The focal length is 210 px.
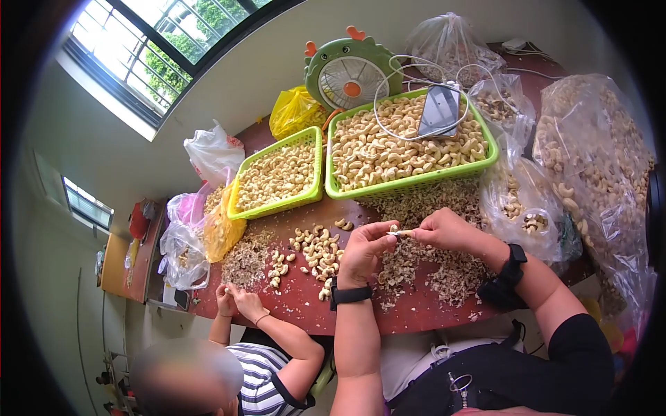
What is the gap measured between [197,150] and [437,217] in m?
0.92

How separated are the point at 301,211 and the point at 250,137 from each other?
0.63 m

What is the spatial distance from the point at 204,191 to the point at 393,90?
2.832ft

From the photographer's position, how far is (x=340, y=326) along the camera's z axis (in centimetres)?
33.9

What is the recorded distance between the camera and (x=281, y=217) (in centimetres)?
59.2

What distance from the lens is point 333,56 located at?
0.40m

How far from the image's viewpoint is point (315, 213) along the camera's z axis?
542mm

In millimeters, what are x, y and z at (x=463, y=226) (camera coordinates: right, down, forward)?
(186, 12, 280)

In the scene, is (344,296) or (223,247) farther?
(223,247)

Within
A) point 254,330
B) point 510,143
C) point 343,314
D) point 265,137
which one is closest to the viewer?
point 510,143

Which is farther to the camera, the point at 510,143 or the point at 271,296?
the point at 271,296

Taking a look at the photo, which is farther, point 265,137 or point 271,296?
point 265,137

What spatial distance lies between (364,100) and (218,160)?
642 mm

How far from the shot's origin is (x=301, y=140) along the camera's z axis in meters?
0.60

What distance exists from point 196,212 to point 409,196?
865mm

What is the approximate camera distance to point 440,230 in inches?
11.55

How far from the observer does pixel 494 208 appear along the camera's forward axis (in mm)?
268

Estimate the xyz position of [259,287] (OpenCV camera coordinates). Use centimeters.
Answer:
(-21.6, 19.0, 53.2)

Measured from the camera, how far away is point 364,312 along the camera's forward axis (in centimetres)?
33.6

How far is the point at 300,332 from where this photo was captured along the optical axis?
0.41 metres

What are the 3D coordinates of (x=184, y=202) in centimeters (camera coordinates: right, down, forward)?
(-72.6, -7.7, 81.2)

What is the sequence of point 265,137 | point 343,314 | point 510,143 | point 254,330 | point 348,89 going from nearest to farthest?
1. point 510,143
2. point 343,314
3. point 348,89
4. point 254,330
5. point 265,137

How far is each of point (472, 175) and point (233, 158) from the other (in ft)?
2.82
